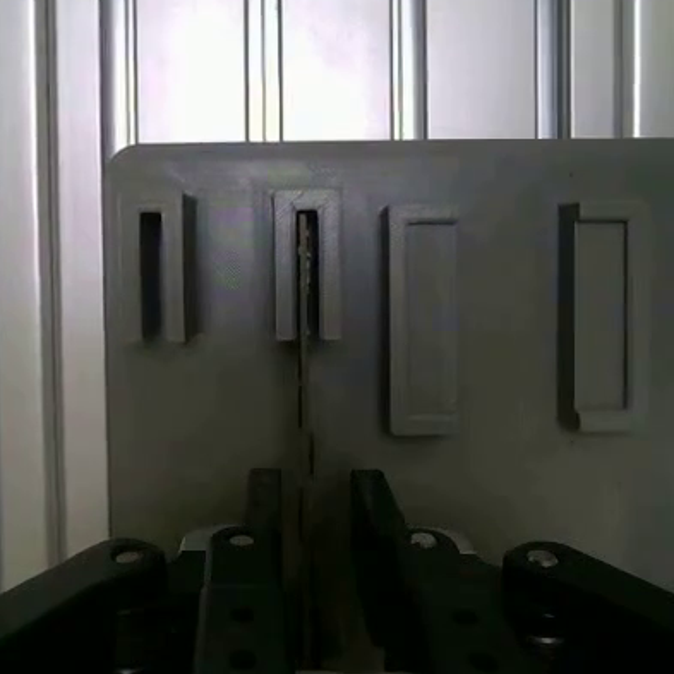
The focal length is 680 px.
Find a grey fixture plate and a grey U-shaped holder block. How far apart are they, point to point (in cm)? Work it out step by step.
Grey fixture plate: at (635, 482), depth ≈ 17.8 cm
Grey U-shaped holder block: at (604, 246), depth ≈ 17.0 cm
Gap in the image plane ≈ 6.4 cm
Depth gap = 17.8 - 17.0 = 0.8 cm
Distance = √(gap in the image plane² + depth gap²) = √(6.4² + 0.8²) = 6.4 cm
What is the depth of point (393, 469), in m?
0.178
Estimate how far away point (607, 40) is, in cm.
18.5
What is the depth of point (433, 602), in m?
0.087
